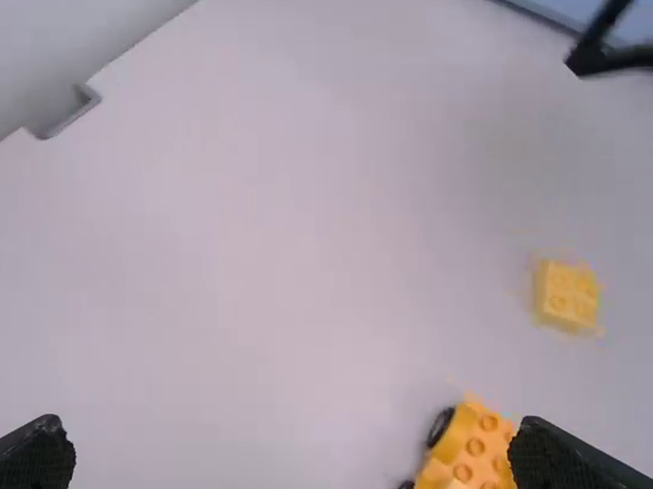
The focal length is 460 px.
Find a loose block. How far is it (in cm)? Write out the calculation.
Location: (569, 295)
Endpoints: (565, 263), (565, 331)
Apparent span = 331 - 263 = 68 px
Physical span ≈ 4.5 cm
Distance = focal length · physical span / apparent span = 460 · 4.5 / 68 = 30.4 cm
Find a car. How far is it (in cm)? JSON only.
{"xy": [464, 471], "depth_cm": 24.7}
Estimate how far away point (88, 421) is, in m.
0.283
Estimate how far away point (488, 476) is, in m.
0.245
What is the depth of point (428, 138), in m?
0.370
